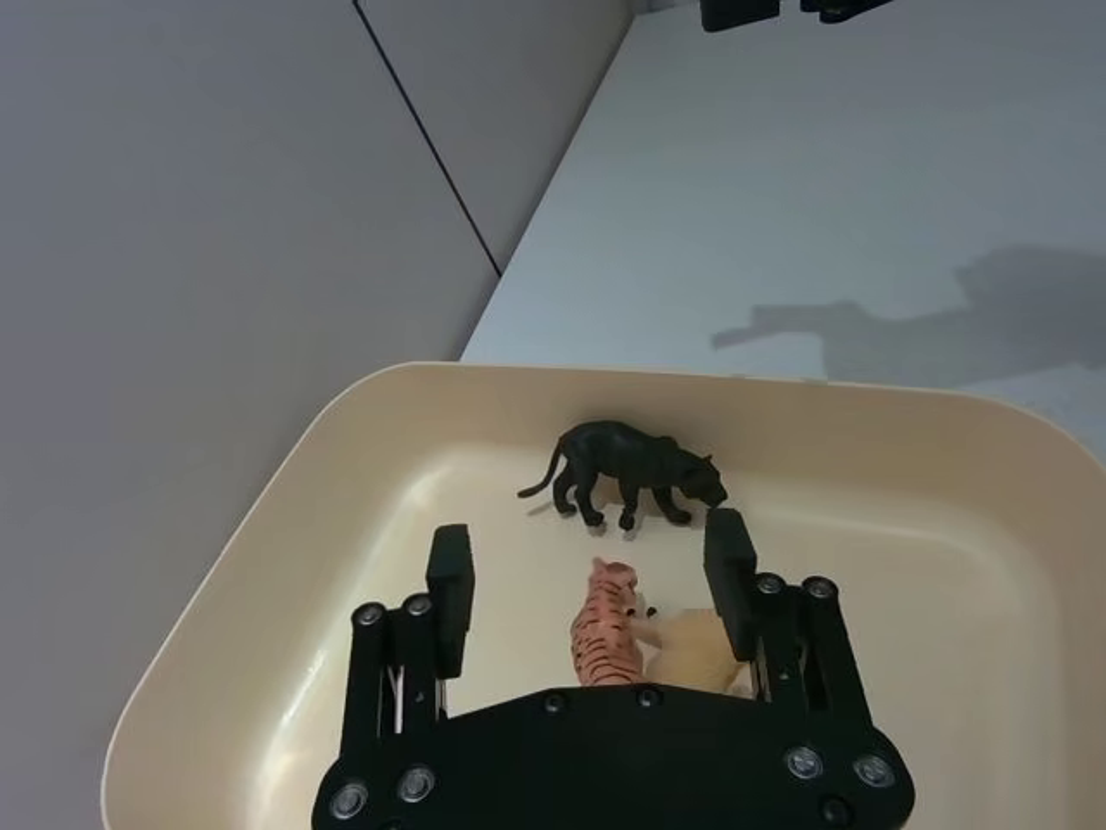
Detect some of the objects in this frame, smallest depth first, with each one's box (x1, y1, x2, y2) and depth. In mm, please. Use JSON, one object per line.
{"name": "beige animal figurine", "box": [631, 609, 752, 697], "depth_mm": 279}
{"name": "cream plastic bin", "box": [102, 365, 1106, 830], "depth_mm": 298}
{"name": "black panther figurine", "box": [518, 420, 728, 531], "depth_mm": 329}

